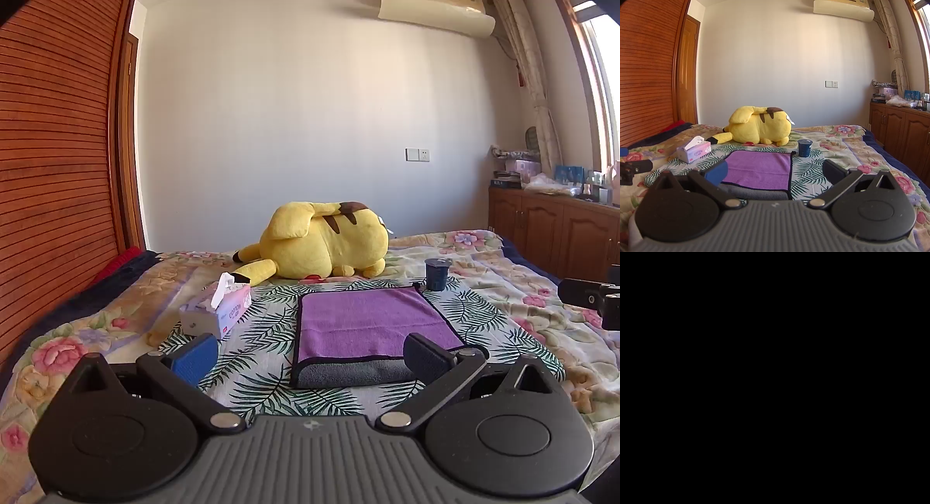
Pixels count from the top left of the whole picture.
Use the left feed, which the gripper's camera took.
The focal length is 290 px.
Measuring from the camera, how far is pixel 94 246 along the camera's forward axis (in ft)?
2.28

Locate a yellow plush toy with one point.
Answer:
[321,242]

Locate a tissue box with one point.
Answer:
[218,310]

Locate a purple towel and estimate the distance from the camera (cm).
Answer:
[369, 323], 50.7 cm

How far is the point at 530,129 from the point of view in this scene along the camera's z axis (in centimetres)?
149.5

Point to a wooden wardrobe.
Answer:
(58, 154)

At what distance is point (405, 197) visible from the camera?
1.77 m

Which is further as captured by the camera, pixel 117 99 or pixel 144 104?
pixel 144 104

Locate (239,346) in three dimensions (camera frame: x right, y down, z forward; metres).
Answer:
(-0.123, 0.131, 0.463)

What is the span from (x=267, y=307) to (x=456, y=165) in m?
1.72

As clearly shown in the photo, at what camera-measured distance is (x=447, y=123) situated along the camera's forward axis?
161.5cm

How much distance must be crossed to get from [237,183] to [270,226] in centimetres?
110.2

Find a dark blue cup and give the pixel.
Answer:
(436, 273)

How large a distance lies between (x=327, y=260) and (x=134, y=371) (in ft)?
2.42

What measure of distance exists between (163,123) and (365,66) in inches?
54.42

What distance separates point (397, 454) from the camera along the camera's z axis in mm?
48

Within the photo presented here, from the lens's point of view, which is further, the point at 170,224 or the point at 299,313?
the point at 170,224

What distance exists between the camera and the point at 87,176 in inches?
25.08

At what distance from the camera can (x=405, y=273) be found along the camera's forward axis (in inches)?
32.13

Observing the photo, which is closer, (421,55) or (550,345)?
(550,345)

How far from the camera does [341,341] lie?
46.1 cm

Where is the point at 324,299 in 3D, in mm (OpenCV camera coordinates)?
(24, 67, 624)
